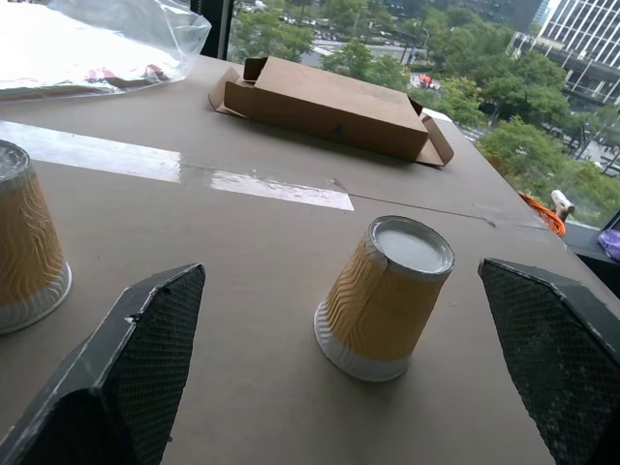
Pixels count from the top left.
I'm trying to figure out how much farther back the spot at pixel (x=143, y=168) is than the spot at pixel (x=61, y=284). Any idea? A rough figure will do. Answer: 14 cm.
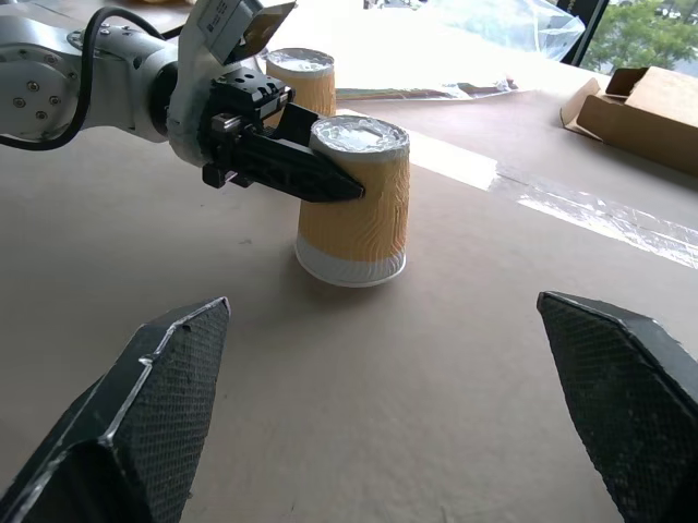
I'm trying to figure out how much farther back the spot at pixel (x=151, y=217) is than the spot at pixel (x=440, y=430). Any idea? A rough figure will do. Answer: 10 cm.
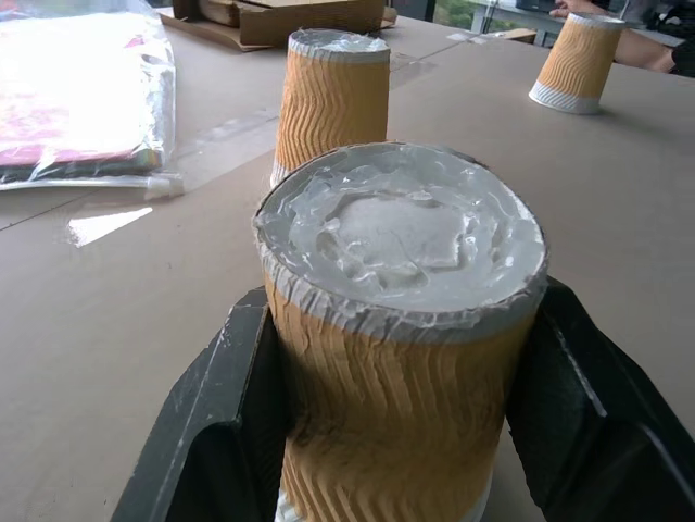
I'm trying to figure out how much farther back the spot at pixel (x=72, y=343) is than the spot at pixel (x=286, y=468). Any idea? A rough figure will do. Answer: 8 cm.
